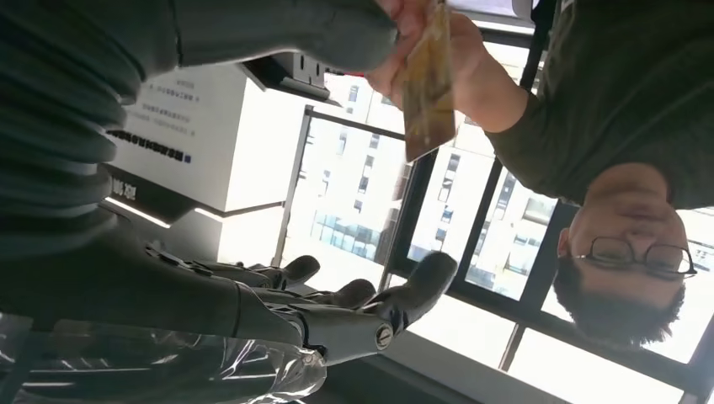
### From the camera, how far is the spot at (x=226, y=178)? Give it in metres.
3.06 meters.

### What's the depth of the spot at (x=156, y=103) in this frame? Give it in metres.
3.19 meters.

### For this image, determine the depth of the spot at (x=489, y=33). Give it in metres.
3.20 meters.

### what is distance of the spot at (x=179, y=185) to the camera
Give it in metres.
3.18 meters.

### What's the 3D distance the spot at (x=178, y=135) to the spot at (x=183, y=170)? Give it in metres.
0.31 meters.

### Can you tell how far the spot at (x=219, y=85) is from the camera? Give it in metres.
3.02 meters.

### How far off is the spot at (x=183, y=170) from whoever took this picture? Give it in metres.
3.16 meters.

